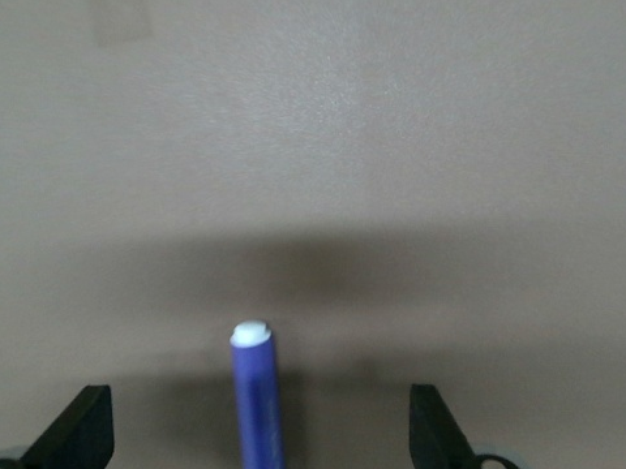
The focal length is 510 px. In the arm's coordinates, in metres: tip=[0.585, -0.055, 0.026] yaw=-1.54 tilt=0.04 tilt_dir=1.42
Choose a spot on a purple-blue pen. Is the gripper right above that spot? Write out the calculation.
Purple-blue pen: pixel (253, 347)
Spot straight below the gripper: (269, 365)
Gap right in the image: about -0.006 m
Gap up in the image: about 0.007 m
Image right, in the arm's axes = (cos(yaw), sin(yaw)) = (cos(-1.54), sin(-1.54)) = (0.031, -1.000)
Image up, in the arm's axes = (-sin(yaw), cos(yaw)) = (1.000, 0.031)
Move = gap right * image right + gap up * image up = -0.006 * (0.031, -1.000) + 0.007 * (1.000, 0.031) = (0.007, 0.006) m
Target = tip + move = (0.585, -0.055) + (0.007, 0.006) = (0.592, -0.049) m
Distance to move = sqrt(0.007^2 + 0.006^2) = 0.009 m
Lined up (within 0.02 m)? 0.009 < 0.02, so yes
